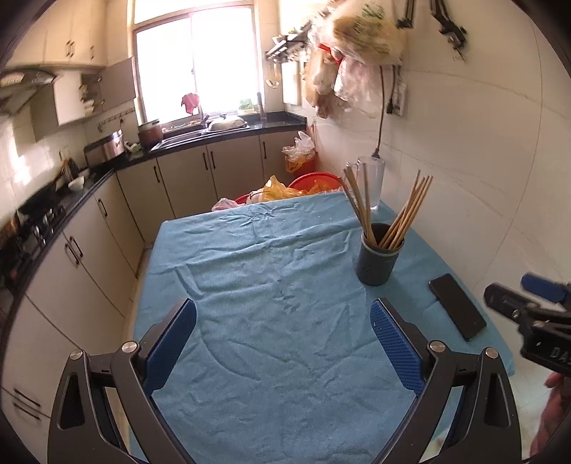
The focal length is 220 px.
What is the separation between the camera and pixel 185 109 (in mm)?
1397

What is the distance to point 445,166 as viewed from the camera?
18.82 inches

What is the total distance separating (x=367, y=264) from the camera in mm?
386

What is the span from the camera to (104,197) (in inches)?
40.84

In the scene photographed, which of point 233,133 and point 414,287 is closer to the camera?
point 414,287

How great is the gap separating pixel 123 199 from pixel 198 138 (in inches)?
28.78

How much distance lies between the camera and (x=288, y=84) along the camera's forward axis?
56.04 inches

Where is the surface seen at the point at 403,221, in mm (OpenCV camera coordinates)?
(222, -30, 365)

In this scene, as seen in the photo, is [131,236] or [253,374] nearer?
[253,374]

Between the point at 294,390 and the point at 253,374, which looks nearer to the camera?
the point at 294,390

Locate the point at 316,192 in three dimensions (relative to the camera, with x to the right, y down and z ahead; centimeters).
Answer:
(16.2, -22.5, 107.0)

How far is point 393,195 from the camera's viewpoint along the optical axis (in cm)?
75.5

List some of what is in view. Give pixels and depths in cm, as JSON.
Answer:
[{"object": "blue tablecloth", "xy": [268, 303], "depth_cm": 38.7}, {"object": "dark grey holder", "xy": [379, 254], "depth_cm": 35.3}, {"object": "black phone", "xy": [457, 311], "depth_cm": 31.7}]

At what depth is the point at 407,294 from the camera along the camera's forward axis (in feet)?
1.244

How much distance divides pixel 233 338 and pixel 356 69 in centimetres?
89.5

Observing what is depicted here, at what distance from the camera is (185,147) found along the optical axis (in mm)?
1292

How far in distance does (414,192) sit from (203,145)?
136.2cm

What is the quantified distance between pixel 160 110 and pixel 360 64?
179.9 cm
